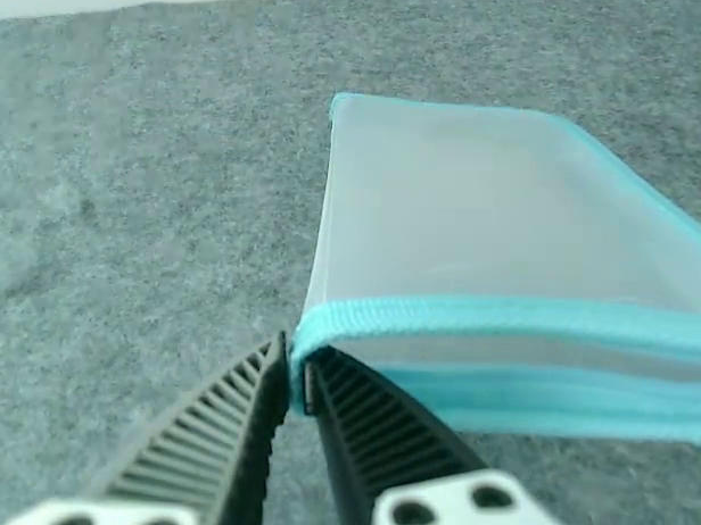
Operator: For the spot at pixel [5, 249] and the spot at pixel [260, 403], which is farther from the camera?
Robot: the spot at pixel [5, 249]
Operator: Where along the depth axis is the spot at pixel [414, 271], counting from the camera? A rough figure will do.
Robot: about 19 centimeters
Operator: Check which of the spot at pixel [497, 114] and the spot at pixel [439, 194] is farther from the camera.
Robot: the spot at pixel [497, 114]
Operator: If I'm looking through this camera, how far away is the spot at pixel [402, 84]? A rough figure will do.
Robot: about 28 centimeters
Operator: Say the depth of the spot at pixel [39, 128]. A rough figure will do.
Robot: about 27 centimeters
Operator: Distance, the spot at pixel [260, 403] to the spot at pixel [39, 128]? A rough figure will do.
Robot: about 25 centimeters
